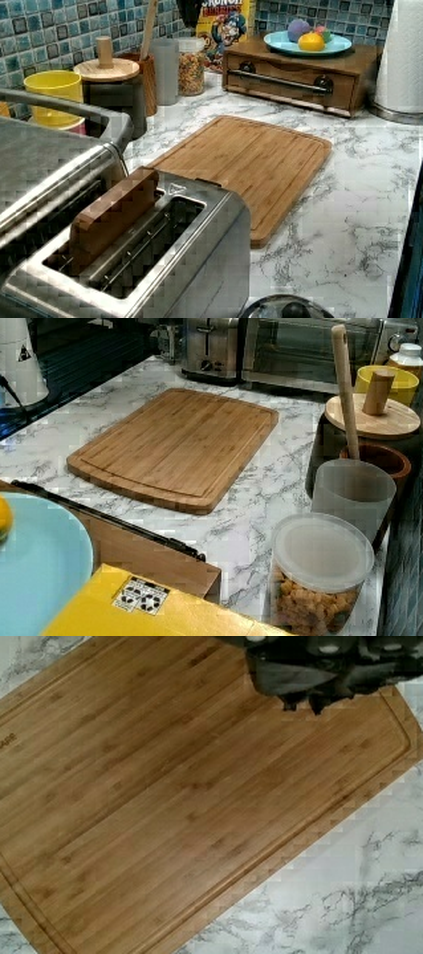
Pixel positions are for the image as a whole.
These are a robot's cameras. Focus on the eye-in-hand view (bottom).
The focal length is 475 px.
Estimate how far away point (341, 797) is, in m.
0.453
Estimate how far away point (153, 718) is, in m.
0.466
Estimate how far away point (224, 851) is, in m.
0.445
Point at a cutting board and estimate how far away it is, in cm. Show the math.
Position in the image: (156, 801)
Edge pixels: (83, 644), (259, 878)
Size in the image = sqrt((259 - 83)**2 + (878 - 644)**2) = 293 px
Real size ~ 29.2 cm
Distance = focal length * real size / size in the image = 475 * 29.2 / 293 = 47.3 cm
